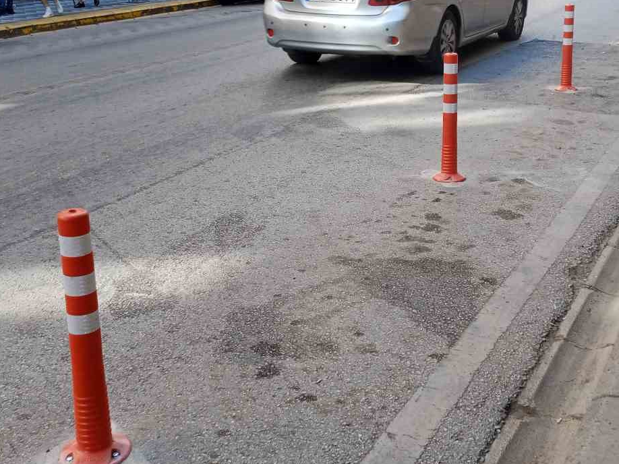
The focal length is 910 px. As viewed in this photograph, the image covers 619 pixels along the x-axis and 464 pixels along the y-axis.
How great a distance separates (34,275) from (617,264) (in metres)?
2.95

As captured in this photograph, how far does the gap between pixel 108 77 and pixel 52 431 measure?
24.4 ft

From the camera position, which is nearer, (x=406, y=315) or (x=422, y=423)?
(x=422, y=423)

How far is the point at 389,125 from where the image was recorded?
7490 mm

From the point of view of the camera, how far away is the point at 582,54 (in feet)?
36.0

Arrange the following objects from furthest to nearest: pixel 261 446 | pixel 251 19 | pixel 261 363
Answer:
pixel 251 19 > pixel 261 363 > pixel 261 446

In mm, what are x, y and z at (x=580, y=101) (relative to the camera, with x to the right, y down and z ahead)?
(2542, -1223, 8358)

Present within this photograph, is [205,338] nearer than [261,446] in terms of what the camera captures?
No

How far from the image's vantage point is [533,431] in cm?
317

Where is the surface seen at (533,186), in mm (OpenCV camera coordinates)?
(1460, -296, 5865)

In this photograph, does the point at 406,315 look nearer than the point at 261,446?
No

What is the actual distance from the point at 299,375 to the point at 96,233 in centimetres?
197

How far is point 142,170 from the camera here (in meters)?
6.27

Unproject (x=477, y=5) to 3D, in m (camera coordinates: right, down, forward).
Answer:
(1.91, -2.57, 10.14)

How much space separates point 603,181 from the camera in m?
5.99

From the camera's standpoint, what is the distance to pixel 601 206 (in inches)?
218

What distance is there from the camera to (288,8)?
30.5 ft

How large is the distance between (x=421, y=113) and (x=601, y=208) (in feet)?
8.82

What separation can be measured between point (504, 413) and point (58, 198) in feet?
11.1

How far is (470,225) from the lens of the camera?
16.9 feet

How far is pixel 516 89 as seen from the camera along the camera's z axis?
886cm

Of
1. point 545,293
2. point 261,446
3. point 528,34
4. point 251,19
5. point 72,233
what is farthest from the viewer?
point 251,19

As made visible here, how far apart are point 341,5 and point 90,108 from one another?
2.61 metres
